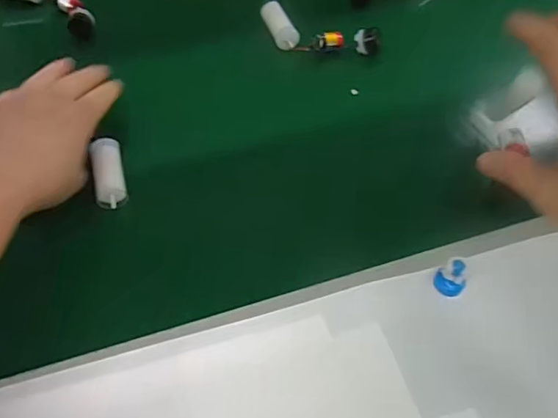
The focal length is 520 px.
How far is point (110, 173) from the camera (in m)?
0.362
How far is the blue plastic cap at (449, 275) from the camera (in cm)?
31.7
